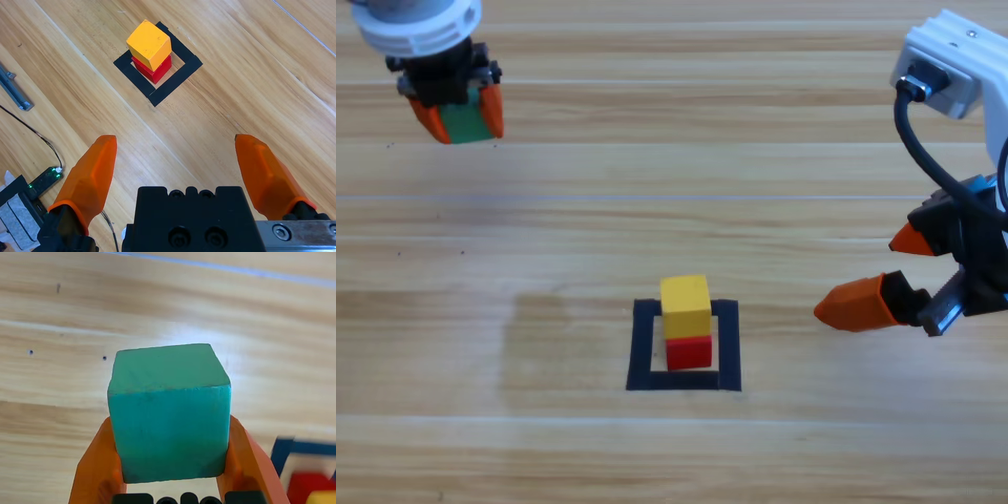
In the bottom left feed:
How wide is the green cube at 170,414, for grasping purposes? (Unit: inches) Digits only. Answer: 1.6
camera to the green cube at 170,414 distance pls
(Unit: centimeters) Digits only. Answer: 10.0
